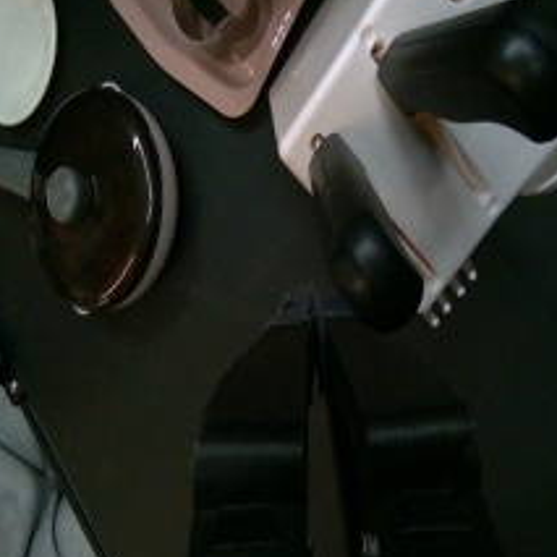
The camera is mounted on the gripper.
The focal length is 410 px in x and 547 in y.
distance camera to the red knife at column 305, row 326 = Not in view.
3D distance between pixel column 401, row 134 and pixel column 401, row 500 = 3 in.
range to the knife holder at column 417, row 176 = 5 in.
